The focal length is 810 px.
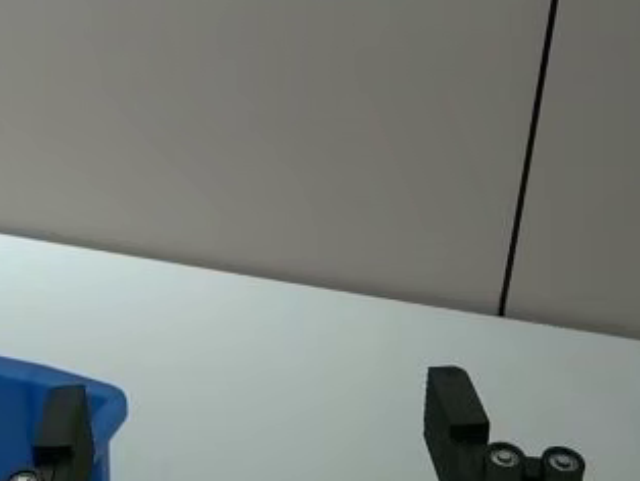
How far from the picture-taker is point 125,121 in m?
0.597

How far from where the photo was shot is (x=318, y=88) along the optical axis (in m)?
0.556

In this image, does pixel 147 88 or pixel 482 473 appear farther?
pixel 147 88

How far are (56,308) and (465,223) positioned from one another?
295mm

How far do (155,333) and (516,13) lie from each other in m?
0.313

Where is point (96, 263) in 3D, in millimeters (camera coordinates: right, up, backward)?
(-175, -19, -619)

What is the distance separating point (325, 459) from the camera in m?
0.445

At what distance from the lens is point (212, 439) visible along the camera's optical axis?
1.481 feet

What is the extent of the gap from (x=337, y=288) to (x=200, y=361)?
0.142 m

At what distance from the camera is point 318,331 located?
559mm

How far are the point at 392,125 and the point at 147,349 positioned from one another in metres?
0.224

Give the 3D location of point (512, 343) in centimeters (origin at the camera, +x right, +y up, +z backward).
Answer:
(12.8, -6.9, -56.1)

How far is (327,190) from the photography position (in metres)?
0.588

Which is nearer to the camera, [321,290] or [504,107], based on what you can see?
[504,107]

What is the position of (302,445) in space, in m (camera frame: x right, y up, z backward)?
(-0.010, -0.113, -0.453)

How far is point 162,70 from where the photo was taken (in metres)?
0.574

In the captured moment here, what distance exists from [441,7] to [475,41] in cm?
3.1

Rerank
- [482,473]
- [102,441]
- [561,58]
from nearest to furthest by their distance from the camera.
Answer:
[482,473]
[102,441]
[561,58]

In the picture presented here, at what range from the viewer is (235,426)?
0.462 metres

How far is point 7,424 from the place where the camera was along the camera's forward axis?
0.384 metres

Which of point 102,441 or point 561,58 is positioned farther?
point 561,58

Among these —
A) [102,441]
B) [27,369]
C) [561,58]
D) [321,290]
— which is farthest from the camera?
[321,290]
